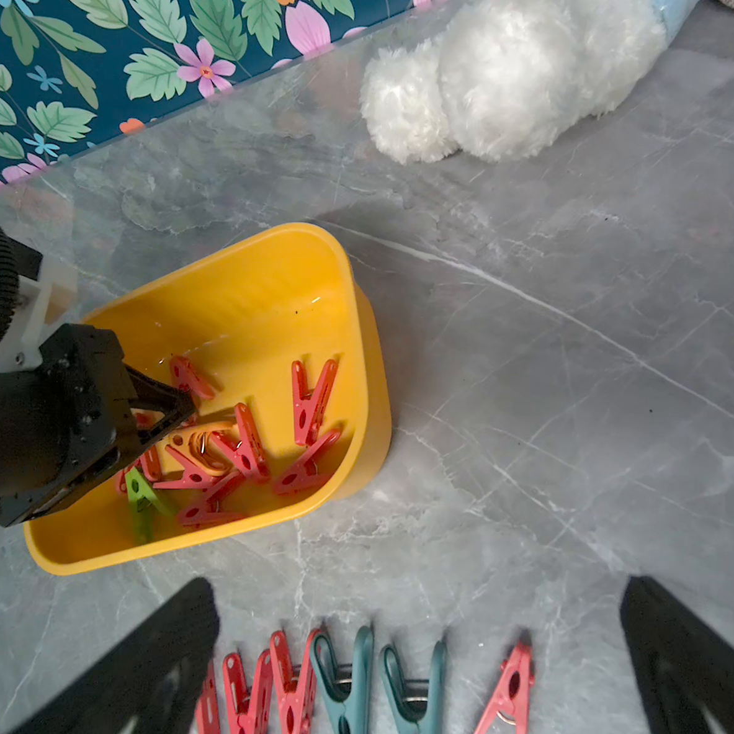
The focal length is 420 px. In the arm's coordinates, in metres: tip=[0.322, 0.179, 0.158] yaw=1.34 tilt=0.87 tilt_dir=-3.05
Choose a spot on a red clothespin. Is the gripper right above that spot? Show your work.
Red clothespin: pixel (509, 704)
Spot straight below the gripper: (505, 557)
Gap right in the image ≈ -0.002 m
Gap up in the image ≈ -0.061 m
Image right, in the arm's axes = (cos(yaw), sin(yaw)) = (cos(1.34), sin(1.34)) = (0.229, 0.973)
Image up, in the arm's axes = (-sin(yaw), cos(yaw)) = (-0.973, 0.229)
Move = gap right · image right + gap up · image up = -0.002 · (0.229, 0.973) + (-0.061) · (-0.973, 0.229) = (0.059, -0.016) m
New position = tip + move = (0.322, 0.179) + (0.059, -0.016) = (0.381, 0.163) m
Distance to move = √(0.059² + (-0.016)²) = 0.061 m
Lined up (within 0.02 m)? 0.061 ≥ 0.02, so no
